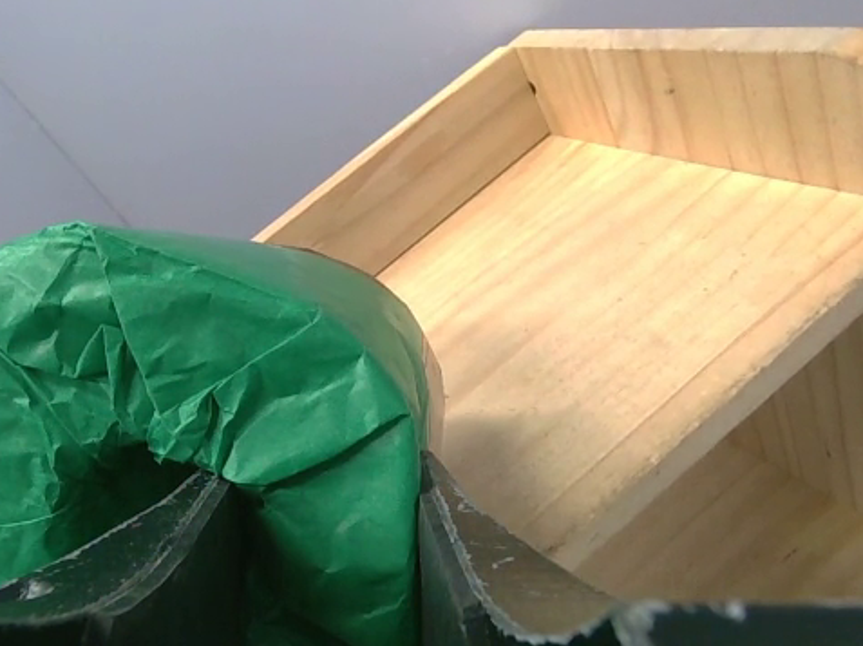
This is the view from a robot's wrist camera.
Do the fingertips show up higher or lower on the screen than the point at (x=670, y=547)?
higher
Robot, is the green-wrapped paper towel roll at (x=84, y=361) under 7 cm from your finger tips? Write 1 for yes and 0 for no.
1
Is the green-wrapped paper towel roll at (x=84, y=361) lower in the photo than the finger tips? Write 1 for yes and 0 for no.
0
